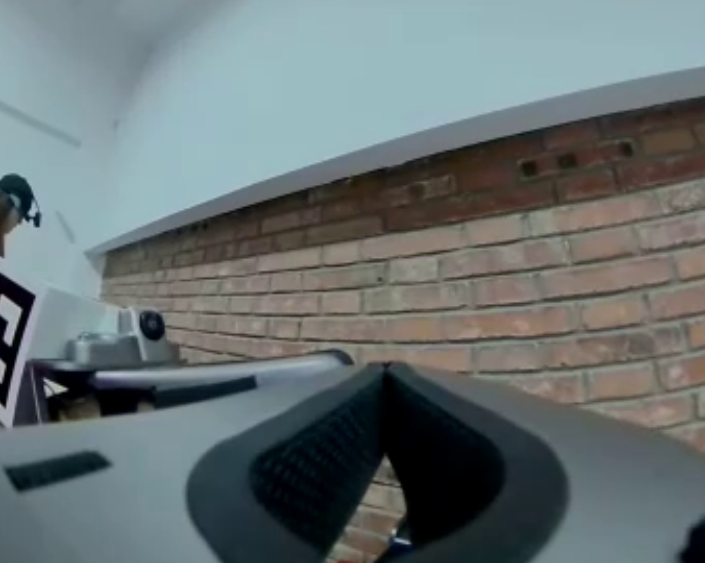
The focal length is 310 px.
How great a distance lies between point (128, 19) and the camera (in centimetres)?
162.7

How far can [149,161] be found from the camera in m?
1.245

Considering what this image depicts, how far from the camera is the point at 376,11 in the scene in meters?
0.621

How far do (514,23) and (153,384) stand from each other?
2.360ft

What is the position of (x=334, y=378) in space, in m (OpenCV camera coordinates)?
(-0.006, 0.033, 0.110)

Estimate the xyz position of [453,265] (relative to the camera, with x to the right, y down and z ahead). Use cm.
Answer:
(19.8, -2.7, 60.2)

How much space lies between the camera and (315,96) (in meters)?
0.684

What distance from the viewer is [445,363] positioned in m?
0.591

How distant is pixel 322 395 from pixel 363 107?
0.639 meters

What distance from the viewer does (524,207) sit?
1.745 feet

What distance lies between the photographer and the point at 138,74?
1.906 meters

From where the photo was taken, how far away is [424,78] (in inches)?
20.54

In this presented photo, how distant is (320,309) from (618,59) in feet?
2.603

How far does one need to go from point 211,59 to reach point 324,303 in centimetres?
119.8

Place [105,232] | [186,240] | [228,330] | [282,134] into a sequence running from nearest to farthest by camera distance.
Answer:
[282,134], [228,330], [186,240], [105,232]

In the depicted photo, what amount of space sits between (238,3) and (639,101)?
5.601 feet

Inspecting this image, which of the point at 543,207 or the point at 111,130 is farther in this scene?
the point at 111,130

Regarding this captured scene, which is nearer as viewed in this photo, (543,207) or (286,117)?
(543,207)

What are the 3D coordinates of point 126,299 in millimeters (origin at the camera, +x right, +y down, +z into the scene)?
(-1140, 132, 1463)

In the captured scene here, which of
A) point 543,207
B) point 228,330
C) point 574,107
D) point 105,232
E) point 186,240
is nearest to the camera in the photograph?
point 574,107

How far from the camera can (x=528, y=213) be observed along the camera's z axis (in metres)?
0.527

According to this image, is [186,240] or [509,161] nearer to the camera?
[509,161]

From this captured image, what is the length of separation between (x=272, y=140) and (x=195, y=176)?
37.2 centimetres
